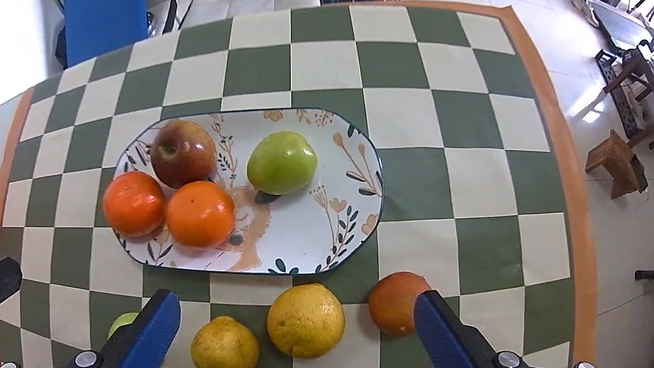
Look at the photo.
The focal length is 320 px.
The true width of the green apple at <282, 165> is 6 centimetres.
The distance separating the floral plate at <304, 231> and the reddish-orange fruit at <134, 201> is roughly 16 centimetres.
